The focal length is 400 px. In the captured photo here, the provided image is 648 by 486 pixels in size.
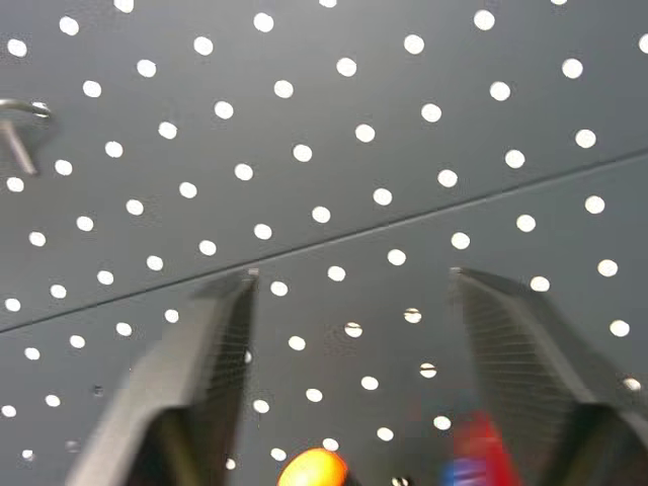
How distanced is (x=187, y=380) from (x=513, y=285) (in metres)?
0.067

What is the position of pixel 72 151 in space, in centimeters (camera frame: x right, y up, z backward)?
(-10.5, 3.9, -16.5)

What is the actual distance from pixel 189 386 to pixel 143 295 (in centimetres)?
12.8

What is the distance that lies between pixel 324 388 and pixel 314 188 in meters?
0.086

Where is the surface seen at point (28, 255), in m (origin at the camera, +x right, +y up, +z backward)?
(-0.131, -0.005, -0.175)

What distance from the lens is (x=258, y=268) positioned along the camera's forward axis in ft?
0.552

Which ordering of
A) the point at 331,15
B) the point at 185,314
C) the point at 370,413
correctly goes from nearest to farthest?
the point at 185,314
the point at 331,15
the point at 370,413

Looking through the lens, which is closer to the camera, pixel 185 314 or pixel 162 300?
pixel 185 314

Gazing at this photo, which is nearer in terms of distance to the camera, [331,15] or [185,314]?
[185,314]

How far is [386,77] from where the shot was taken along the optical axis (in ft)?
0.492

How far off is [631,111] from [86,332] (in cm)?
24.0

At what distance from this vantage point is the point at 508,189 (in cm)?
15.3

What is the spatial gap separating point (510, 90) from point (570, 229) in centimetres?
5.8

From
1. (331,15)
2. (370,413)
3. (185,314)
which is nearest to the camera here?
(185,314)

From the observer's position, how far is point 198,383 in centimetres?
6.2

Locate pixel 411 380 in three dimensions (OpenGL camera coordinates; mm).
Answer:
(37, -58, -169)

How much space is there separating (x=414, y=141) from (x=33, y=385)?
0.677 feet

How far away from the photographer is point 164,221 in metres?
0.167

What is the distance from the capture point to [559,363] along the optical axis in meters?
0.064

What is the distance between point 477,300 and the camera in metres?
0.092

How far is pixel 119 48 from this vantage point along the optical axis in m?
0.156

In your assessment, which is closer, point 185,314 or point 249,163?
point 185,314

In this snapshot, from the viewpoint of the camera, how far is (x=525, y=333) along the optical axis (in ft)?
0.231
